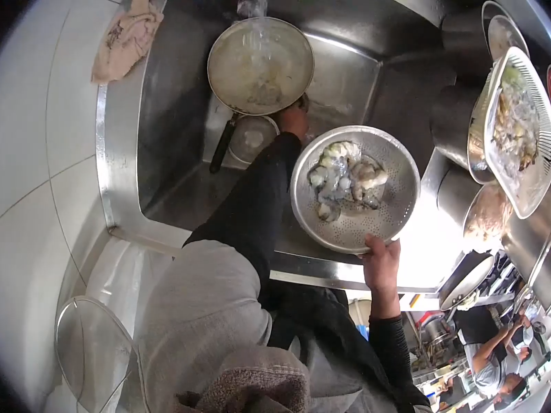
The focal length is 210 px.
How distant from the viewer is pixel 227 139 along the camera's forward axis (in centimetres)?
56.4

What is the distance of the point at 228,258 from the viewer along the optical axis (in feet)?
0.62

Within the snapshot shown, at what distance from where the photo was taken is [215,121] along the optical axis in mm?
638

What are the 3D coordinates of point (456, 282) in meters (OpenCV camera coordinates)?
(0.573, 0.242, 0.455)

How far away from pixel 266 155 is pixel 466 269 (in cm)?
66.8

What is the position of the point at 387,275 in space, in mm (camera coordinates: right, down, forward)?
(196, 122, 321)

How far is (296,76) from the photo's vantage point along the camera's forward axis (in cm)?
49.6

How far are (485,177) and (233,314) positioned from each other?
422 mm

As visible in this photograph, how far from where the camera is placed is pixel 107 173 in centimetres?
32.6

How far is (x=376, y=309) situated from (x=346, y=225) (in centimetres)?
18.3

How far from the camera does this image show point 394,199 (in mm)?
361

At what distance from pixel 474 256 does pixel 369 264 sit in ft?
1.31

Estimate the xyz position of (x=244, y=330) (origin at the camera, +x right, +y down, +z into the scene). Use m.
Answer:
(-0.024, 0.093, 0.138)

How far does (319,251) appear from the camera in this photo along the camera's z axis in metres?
0.43

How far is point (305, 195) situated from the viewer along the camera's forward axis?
1.286ft

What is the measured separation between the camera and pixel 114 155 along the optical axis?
309 millimetres
